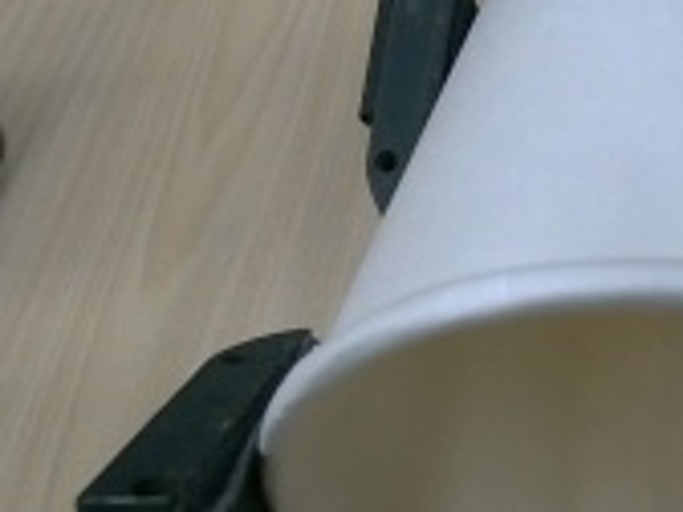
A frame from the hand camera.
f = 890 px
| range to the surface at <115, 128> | 29 centimeters |
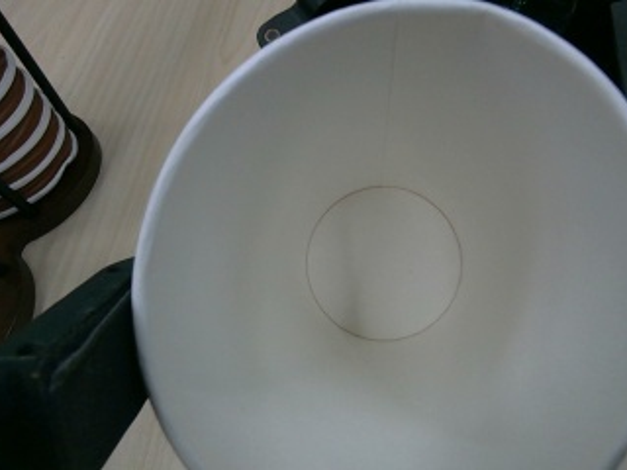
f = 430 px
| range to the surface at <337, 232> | 13 centimeters |
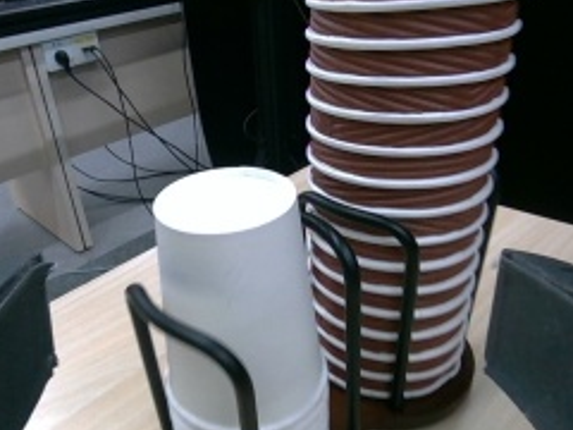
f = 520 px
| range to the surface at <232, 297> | 18 centimeters |
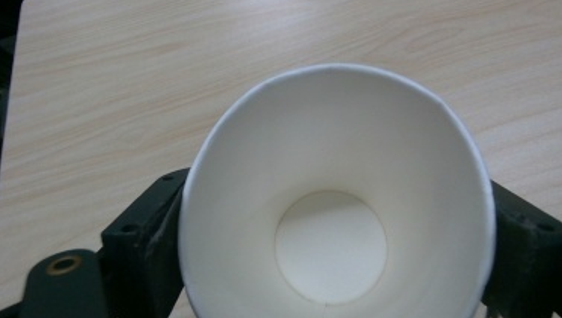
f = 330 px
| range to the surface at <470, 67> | 18 centimeters |
